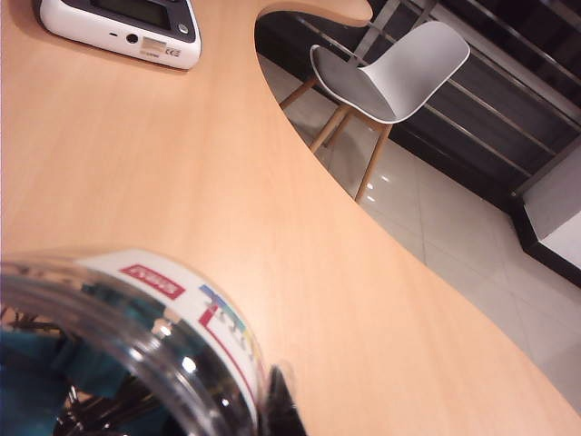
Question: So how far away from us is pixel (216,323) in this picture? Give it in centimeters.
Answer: 10.4 cm

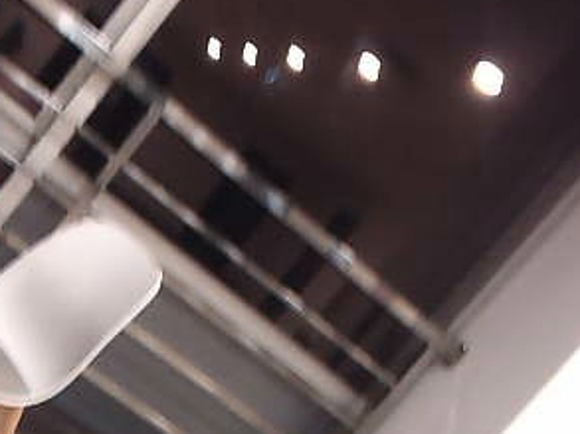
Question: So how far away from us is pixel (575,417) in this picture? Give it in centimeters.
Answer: 280.0 cm

